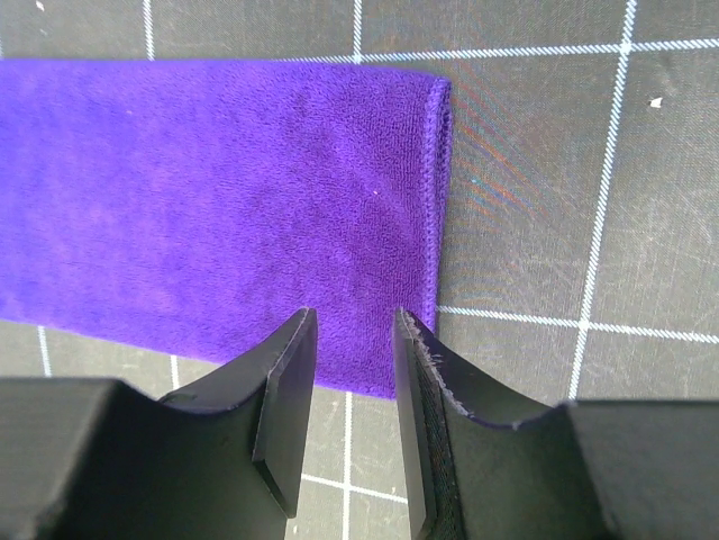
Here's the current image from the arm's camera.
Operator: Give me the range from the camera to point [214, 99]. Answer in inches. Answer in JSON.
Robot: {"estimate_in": 7.5}
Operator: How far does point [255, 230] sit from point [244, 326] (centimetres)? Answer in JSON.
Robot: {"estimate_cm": 4.9}
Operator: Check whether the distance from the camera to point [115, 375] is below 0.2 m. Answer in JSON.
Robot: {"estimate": false}
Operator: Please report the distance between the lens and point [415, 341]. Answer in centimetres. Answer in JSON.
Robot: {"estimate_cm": 11.2}
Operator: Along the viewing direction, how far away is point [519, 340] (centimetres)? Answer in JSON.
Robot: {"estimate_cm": 19.6}
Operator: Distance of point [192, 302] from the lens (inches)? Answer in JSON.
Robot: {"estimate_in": 8.8}
